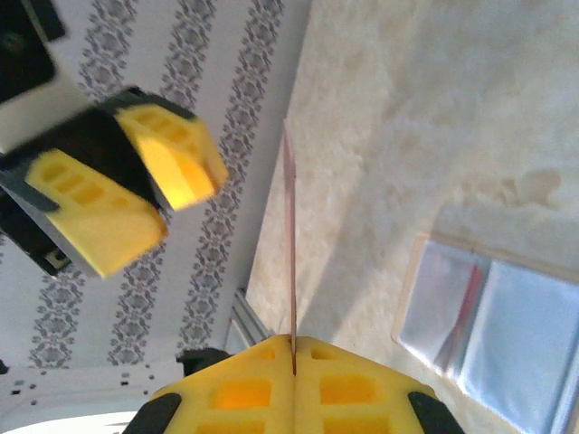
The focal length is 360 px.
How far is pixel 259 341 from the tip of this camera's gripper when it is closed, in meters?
0.571

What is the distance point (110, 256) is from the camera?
141 millimetres

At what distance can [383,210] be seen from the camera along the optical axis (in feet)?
1.255

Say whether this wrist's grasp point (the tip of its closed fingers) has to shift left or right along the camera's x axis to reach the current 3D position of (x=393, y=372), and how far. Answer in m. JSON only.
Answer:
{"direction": "right", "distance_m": 0.020}

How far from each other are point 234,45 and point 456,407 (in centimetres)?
71.2

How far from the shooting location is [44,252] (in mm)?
182

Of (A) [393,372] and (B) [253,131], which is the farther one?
(B) [253,131]

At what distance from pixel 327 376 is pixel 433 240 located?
269mm

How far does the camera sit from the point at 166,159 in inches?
6.51

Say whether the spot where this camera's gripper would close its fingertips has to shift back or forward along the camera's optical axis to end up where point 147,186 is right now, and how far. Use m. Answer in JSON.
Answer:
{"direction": "forward", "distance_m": 0.113}

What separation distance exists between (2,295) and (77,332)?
0.473 ft

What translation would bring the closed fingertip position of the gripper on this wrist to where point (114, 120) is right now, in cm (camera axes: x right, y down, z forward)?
(-8.9, -8.6, 8.5)

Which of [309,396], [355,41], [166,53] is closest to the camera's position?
[309,396]

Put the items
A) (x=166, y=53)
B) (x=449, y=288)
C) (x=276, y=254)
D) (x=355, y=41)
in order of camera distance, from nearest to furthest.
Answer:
1. (x=449, y=288)
2. (x=355, y=41)
3. (x=276, y=254)
4. (x=166, y=53)

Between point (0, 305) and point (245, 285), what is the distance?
1.496ft

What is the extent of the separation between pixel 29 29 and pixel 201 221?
60.5 centimetres

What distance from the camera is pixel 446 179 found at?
31.1 cm

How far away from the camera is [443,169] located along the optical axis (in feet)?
1.034

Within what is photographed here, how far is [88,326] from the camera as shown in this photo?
2.296ft

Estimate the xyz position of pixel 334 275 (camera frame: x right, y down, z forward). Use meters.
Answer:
(0.056, 0.068, 0.448)

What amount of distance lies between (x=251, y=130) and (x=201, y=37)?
0.202 metres

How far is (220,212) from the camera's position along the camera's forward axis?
757 mm

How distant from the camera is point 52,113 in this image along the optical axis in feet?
0.564

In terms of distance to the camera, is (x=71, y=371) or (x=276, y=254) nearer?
(x=71, y=371)

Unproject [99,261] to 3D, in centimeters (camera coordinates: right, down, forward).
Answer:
(-7.6, 1.6, 14.1)

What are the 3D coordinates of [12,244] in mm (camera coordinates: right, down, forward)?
(-498, 43, 631)

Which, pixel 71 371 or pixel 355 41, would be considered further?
pixel 355 41
